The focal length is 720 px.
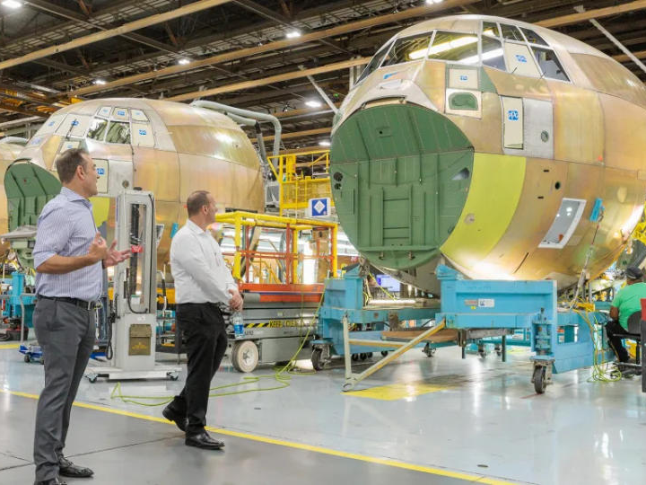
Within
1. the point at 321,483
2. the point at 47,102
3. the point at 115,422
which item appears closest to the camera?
the point at 321,483

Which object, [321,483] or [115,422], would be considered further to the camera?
[115,422]

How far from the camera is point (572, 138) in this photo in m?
8.92

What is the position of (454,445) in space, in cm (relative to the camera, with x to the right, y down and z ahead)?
(108, 166, 591)

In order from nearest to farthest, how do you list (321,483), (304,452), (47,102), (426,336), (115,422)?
(321,483) → (304,452) → (115,422) → (426,336) → (47,102)

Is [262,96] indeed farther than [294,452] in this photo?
Yes

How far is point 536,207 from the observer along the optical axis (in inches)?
348

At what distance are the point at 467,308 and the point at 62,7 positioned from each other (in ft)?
50.5

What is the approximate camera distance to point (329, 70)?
2316cm

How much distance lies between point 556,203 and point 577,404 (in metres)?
2.48

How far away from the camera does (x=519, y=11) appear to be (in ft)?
61.1

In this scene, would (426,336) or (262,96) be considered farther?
(262,96)

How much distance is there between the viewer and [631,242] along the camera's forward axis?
33.1ft

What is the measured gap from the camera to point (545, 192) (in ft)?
28.9

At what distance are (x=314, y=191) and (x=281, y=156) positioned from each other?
2.23 metres

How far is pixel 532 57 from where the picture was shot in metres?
9.27

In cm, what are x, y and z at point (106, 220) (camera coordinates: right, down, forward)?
(-395, -40, 1325)

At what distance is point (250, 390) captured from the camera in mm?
8969

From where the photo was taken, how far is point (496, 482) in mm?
4701

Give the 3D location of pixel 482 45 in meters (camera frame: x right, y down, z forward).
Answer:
(2.02, -2.49, 9.10)

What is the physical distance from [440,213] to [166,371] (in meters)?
4.33

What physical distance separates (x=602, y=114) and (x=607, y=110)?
12 centimetres

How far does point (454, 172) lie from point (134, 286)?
442 cm
